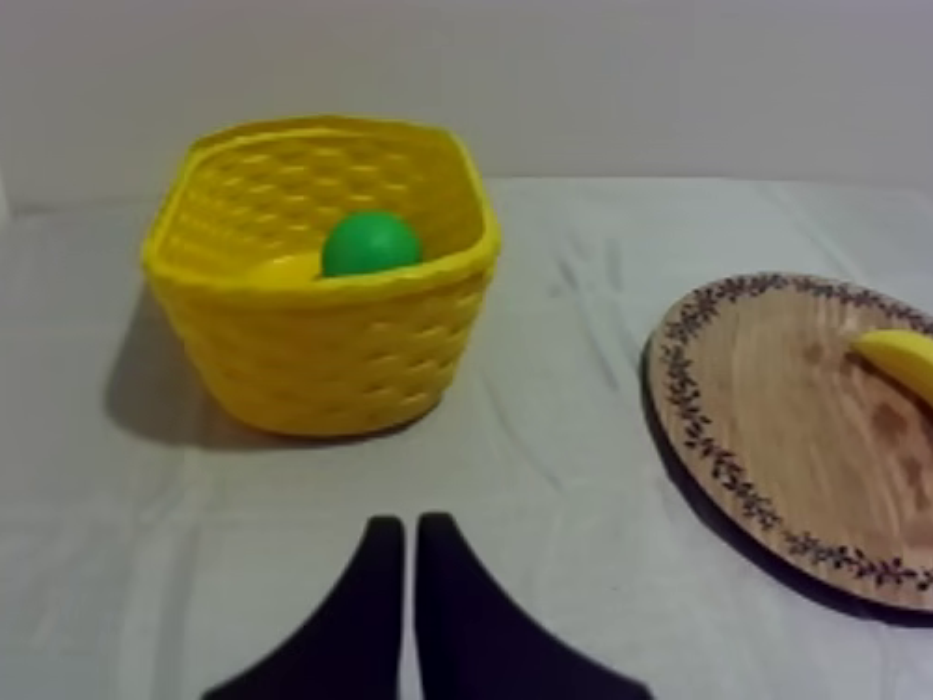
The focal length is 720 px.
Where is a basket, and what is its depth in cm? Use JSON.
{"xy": [324, 345], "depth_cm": 35.7}
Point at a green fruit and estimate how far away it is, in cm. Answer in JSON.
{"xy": [373, 244], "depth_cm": 47.5}
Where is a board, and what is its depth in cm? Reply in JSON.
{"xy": [783, 419], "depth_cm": 40.4}
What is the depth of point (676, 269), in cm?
55.3
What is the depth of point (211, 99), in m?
0.631
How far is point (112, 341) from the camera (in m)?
0.500
